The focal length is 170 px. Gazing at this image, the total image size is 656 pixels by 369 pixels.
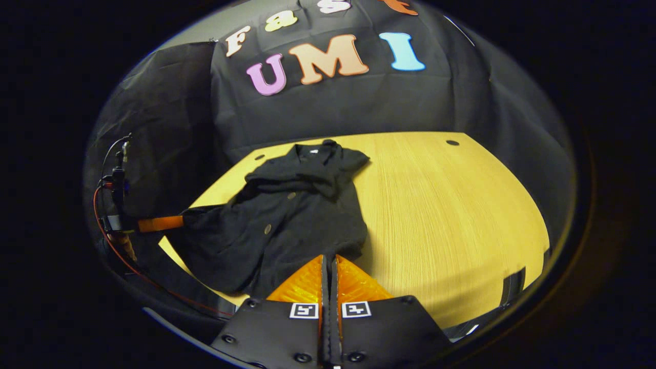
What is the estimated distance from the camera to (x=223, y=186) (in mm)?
552

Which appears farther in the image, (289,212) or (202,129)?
(202,129)

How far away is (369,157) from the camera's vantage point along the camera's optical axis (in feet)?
1.524

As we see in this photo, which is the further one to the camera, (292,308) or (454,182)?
(454,182)

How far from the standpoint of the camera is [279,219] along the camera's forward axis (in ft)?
0.986

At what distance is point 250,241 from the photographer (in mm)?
280

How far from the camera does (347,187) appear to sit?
0.356 metres

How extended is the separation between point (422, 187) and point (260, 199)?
14.61 inches

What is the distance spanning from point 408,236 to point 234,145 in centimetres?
128.7

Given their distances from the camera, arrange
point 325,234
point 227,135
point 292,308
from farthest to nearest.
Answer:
point 227,135
point 325,234
point 292,308

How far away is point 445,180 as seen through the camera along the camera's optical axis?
322 mm

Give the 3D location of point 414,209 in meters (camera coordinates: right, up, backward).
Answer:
(0.164, -0.019, -0.278)

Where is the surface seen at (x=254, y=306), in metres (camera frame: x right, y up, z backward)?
(-0.036, -0.062, -0.065)

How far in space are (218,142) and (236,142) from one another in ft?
0.576

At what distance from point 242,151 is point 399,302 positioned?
1314 millimetres

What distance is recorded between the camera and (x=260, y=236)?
11.12 inches

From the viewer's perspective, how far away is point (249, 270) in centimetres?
22.3

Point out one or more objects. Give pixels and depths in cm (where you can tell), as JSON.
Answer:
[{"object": "garment", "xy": [287, 220], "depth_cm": 30.1}, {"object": "red cable", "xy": [121, 258]}]
